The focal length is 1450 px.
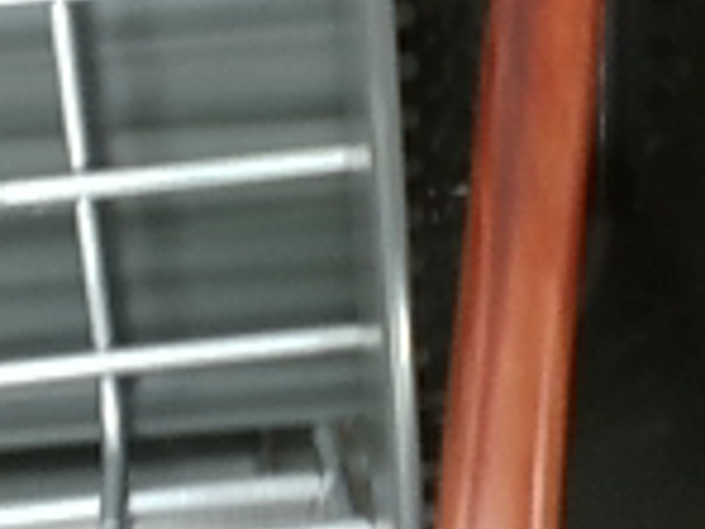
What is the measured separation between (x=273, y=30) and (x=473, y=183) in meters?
0.114

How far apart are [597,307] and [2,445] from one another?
0.101 m

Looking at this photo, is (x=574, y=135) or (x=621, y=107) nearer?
(x=574, y=135)

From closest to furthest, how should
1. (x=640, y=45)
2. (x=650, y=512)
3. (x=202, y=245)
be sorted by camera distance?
(x=650, y=512) → (x=640, y=45) → (x=202, y=245)

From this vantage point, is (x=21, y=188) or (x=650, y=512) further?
(x=21, y=188)

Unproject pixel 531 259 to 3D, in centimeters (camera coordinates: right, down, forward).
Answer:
(1.4, 0.0, 11.6)

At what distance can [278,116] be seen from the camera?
23.0cm

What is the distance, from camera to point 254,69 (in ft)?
0.746

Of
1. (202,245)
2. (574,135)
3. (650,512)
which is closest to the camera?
(574,135)

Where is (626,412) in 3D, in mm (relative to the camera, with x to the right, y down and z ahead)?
(37, 20, 201)

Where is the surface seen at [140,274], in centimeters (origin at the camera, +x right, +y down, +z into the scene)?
(-3.5, 0.2, 23.9)

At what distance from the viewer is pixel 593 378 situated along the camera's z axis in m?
0.210

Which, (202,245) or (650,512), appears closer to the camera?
(650,512)

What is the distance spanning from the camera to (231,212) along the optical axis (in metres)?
0.236

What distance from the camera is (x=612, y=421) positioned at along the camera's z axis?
0.664 feet

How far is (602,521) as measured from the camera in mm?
191

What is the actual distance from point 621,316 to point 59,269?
90mm

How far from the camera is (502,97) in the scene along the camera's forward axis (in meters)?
0.114

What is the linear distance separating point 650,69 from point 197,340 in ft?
0.264

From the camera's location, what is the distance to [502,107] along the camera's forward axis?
0.114 meters

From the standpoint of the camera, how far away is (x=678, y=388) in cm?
19.7

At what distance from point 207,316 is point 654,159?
77mm

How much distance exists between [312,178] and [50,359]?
0.051 m
